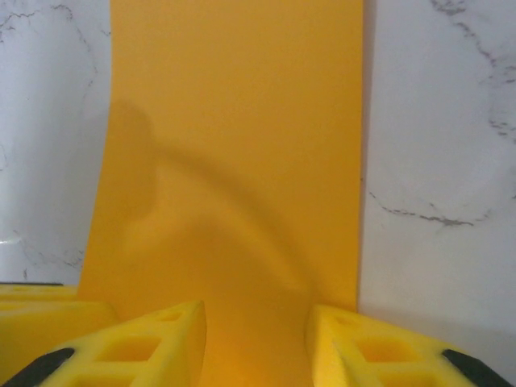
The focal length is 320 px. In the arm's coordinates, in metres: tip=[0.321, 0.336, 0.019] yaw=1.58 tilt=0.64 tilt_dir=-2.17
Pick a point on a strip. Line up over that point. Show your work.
Strip: at (234, 145)
Where the gripper would land: (271, 310)
Offset right in the image ≈ -0.013 m
Offset up in the image ≈ 0.051 m
Image right, in the arm's axes = (cos(yaw), sin(yaw)) = (cos(1.58), sin(1.58)) = (-0.009, 1.000)
Image up, in the arm's axes = (-sin(yaw), cos(yaw)) = (-1.000, -0.009)
Move = offset right × image right + offset up × image up = -0.013 × (-0.009, 1.000) + 0.051 × (-1.000, -0.009) = (-0.051, -0.013) m
Goal = tip + move = (0.321, 0.336) + (-0.051, -0.013) = (0.270, 0.323) m
Distance to move = √((-0.051)² + (-0.013)²) = 0.053 m
Lined up before moving (within 0.02 m)? 0.053 ≥ 0.02, so no
